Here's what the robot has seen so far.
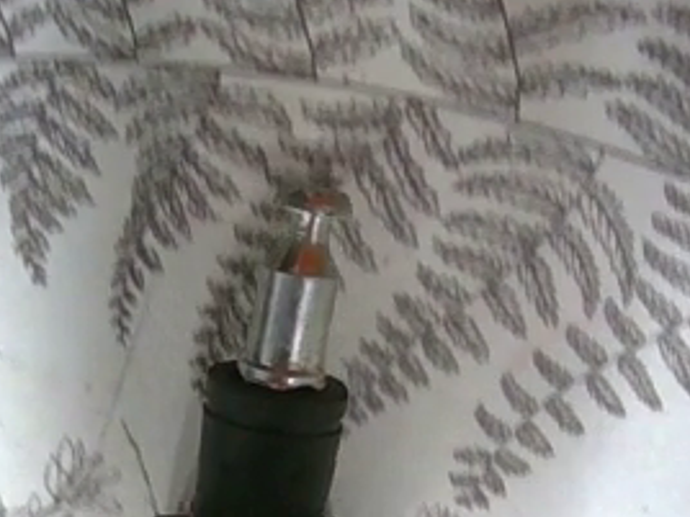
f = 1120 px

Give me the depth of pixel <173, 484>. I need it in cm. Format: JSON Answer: {"estimate_cm": 14.6}
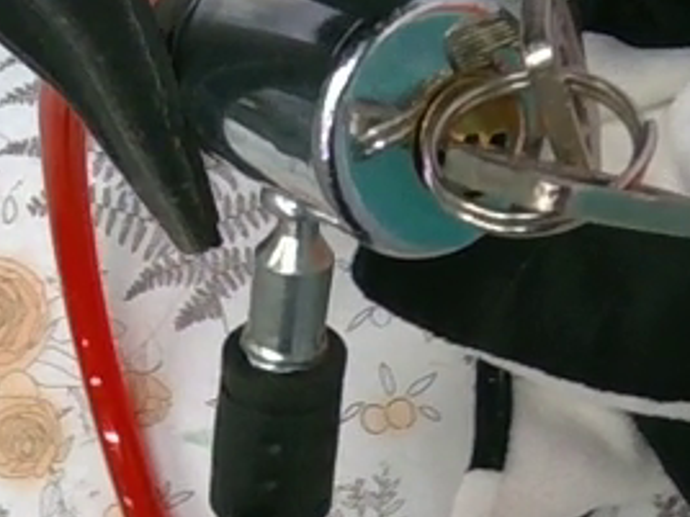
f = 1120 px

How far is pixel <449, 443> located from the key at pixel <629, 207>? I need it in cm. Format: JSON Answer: {"estimate_cm": 25.1}
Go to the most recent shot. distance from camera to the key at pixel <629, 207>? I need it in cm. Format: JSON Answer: {"estimate_cm": 9.8}
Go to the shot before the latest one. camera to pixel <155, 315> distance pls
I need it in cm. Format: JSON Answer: {"estimate_cm": 14.2}
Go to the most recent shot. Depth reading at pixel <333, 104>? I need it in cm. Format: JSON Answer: {"estimate_cm": 10.2}
